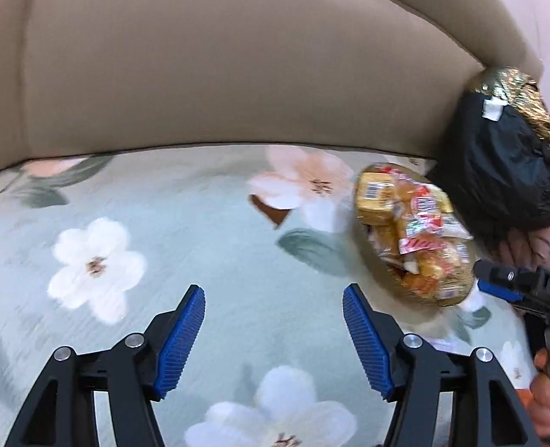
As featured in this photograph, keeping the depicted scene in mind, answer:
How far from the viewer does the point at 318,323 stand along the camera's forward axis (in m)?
0.306

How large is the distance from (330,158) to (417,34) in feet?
1.083

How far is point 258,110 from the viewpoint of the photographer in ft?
1.268

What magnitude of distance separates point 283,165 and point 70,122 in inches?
13.89

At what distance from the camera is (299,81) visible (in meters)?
0.366

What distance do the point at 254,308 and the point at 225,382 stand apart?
0.094 m

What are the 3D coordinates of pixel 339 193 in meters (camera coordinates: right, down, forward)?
(0.112, -0.053, 0.450)

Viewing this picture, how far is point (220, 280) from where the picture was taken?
0.997ft

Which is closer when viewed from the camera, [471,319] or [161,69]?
[161,69]

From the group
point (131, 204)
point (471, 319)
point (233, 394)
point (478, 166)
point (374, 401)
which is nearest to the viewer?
point (233, 394)

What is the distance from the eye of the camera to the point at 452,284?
12.62 inches

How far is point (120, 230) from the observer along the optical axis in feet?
0.975

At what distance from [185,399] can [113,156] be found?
1.145ft

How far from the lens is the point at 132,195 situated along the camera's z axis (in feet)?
1.080

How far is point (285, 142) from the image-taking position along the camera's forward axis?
464 millimetres

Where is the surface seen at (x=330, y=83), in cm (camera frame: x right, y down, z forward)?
(9.2, -23.0, 38.5)

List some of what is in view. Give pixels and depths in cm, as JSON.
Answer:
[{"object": "beige backrest", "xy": [208, 69], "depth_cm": 30.7}, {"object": "pale green cover", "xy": [195, 215], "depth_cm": 34.3}]

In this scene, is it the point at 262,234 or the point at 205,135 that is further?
the point at 205,135
